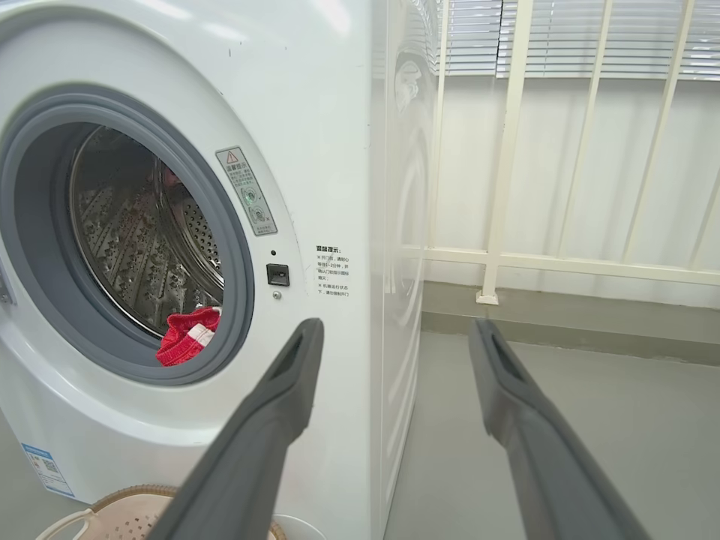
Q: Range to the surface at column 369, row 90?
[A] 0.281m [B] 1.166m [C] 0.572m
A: A
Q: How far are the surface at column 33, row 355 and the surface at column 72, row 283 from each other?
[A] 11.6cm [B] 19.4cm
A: A
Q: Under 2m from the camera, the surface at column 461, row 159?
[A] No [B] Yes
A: B
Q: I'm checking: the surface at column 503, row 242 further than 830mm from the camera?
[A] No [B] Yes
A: B
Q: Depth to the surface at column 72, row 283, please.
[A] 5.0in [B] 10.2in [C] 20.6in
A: C
